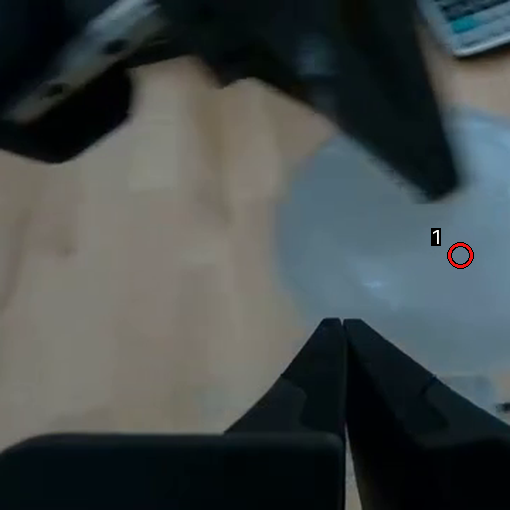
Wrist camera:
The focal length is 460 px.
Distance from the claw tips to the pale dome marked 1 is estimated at 0.226 metres.
